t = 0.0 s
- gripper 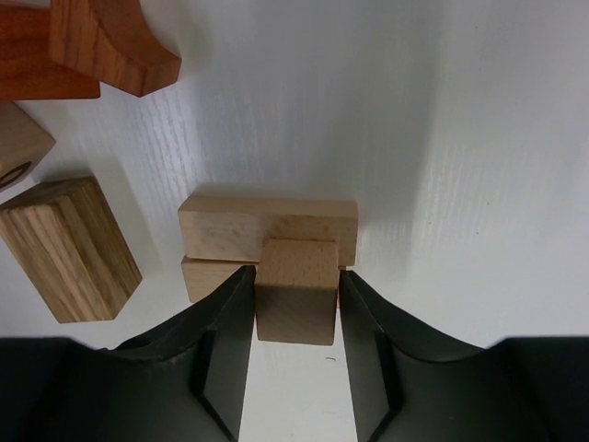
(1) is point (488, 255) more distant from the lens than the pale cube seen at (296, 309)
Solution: yes
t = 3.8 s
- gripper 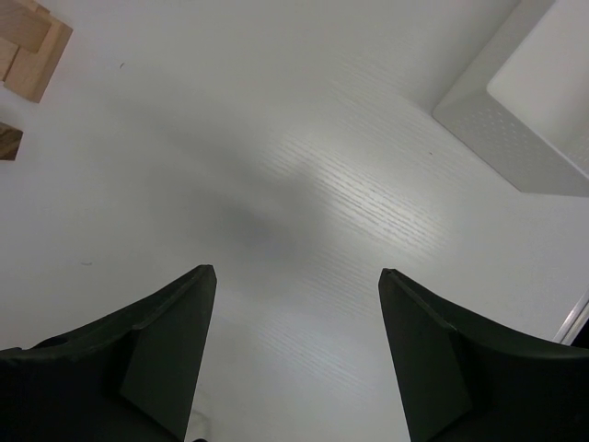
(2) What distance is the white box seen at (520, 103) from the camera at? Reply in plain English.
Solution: 32.8 cm from the camera.
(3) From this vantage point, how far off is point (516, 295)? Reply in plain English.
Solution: Roughly 35.4 cm from the viewpoint.
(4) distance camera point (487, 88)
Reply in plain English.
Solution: Point (487, 88) sits about 23.4 cm away.
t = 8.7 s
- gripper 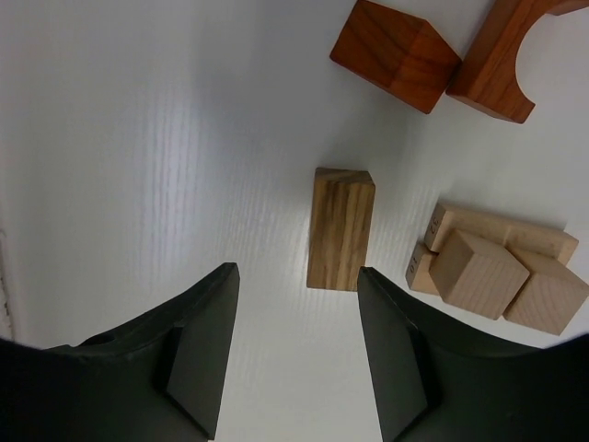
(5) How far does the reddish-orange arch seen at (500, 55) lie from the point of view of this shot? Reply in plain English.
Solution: It's 14.7 cm away.
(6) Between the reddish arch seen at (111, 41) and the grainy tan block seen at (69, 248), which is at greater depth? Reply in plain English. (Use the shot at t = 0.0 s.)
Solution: It would be the grainy tan block.
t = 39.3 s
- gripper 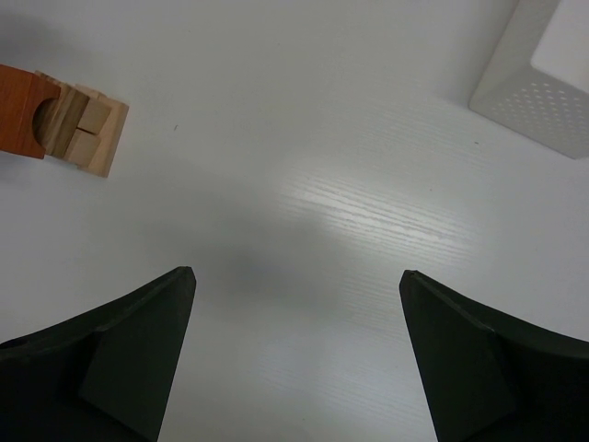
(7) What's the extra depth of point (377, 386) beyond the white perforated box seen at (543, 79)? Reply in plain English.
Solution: Something like 10.2 cm.
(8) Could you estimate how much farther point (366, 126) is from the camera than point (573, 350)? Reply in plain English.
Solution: by 28.3 cm
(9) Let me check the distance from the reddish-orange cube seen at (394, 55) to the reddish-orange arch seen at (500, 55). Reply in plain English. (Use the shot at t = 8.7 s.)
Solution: Close to 4.3 cm.
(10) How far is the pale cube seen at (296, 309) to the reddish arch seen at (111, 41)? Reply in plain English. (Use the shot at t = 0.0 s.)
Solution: They're about 10.5 cm apart.
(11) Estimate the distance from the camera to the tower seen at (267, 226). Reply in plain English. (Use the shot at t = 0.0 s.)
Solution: The tower seen at (267, 226) sits about 15.1 cm away.
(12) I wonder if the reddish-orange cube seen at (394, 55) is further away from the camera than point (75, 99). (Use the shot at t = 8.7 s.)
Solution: no
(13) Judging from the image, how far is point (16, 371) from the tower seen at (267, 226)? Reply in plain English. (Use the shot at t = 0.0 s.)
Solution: They're about 12.0 cm apart.
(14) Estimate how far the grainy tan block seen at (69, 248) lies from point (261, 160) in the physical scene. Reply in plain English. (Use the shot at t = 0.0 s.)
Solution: 8.6 cm or so.
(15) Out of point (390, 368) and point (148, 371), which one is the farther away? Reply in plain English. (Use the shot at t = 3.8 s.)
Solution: Point (390, 368) is further away.
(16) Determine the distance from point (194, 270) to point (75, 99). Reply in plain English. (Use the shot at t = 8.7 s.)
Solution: approx 11.5 cm
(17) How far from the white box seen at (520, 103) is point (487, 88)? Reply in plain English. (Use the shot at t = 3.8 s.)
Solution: Looks like 12.6 cm.
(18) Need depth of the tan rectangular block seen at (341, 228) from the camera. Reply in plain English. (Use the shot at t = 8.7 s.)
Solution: Close to 18.0 cm.
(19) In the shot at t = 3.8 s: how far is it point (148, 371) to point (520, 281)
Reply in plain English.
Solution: approx 36.6 cm
